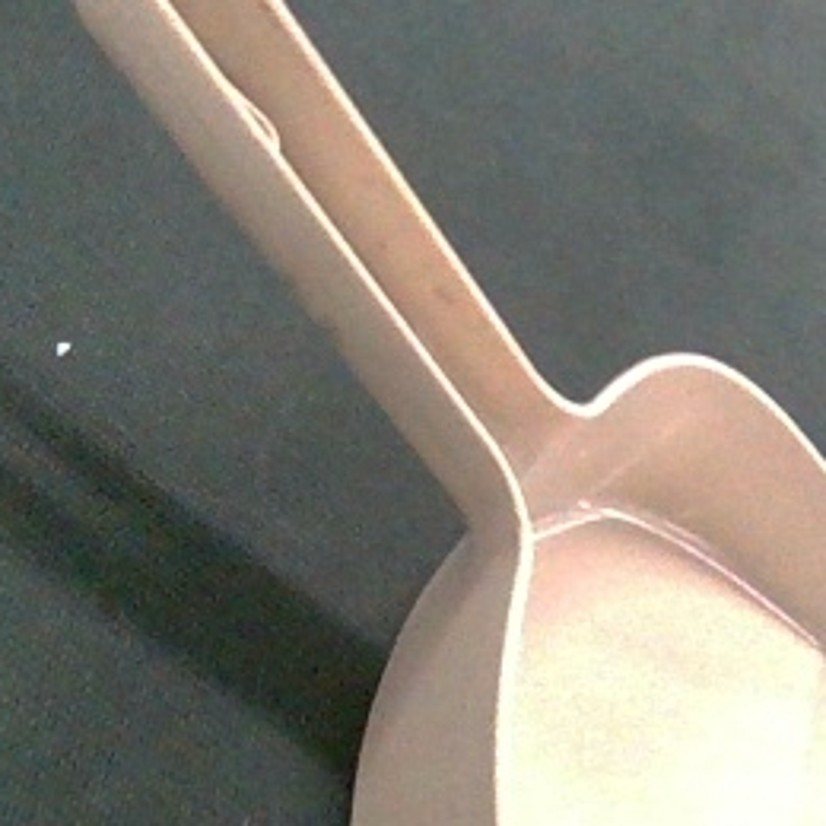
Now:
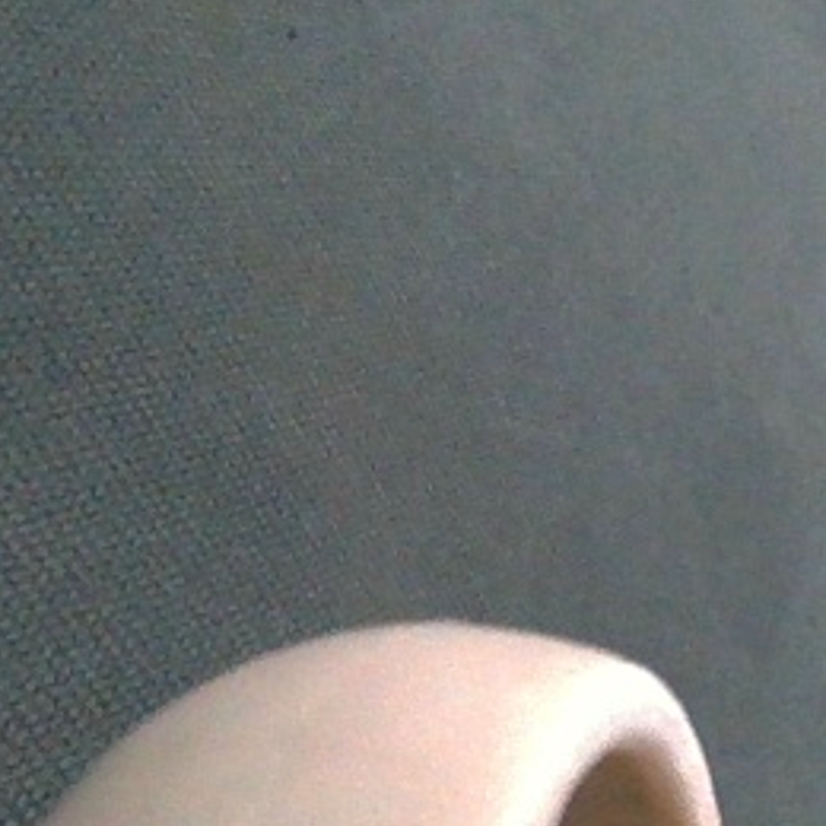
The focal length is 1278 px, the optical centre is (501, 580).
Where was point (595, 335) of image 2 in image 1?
[514, 68]
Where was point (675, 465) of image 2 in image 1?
[600, 143]
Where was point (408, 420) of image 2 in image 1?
[363, 103]
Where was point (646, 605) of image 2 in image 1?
[577, 215]
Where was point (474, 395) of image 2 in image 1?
[412, 94]
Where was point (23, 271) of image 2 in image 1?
hidden
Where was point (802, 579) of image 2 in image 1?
[750, 222]
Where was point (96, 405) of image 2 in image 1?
hidden
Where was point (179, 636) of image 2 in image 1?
hidden
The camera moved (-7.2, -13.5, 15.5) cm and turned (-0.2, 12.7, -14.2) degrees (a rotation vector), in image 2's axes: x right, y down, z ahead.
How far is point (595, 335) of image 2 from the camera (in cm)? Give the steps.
Match in image 1: (514, 68)
Lens distortion: small
Without the rotation = (514, 68) rotated by (0.2, -12.7, 14.2) degrees = (359, 41)
Shift in y = 41 - 335 = -294 px
Pixels from centre = 41 - 580 = -539 px
Depth = (focal length × move down - pixels from centre × move ahead) / shift = (1278 × (-13.5) - (-539) × 15.5) / (-294) = (-17253 - (-8354.5)) / (-294) = -8898.5 / (-294) = 30.3 cm
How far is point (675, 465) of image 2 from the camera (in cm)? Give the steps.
Match in image 1: (600, 143)
Lens distortion: small
Without the rotation = (600, 143) rotated by (0.2, -12.7, 14.2) degrees = (424, 141)
Shift in y = 141 - 465 = -324 px
Pixels from centre = 141 - 580 = -439 px
Depth = (focal length × move down - pixels from centre × move ahead) / shift = (1278 × (-13.5) - (-439) × 15.5) / (-324) = (-17253 - (-6804.5)) / (-324) = -10448.5 / (-324) = 32.2 cm
